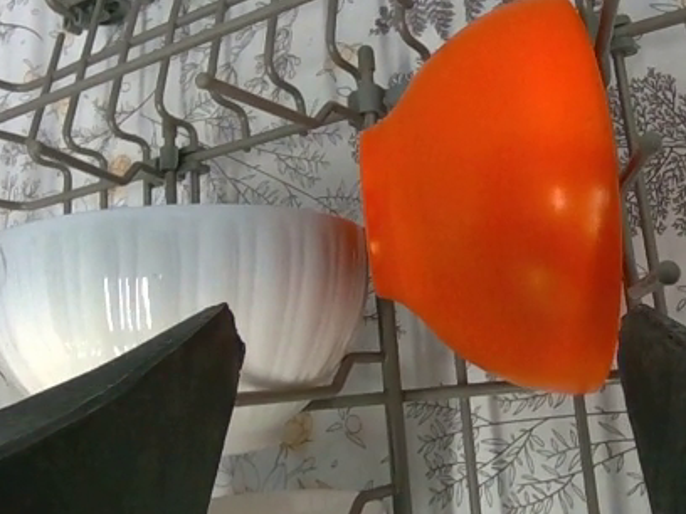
**Moving sideways, through which edge could the white bowl located at column 94, row 276 leave the frame only after the longer trip: left or right?**
right

**If this photo were cropped to just its left half, would most of the orange bowl located at column 490, row 153 survive the crop?**
no

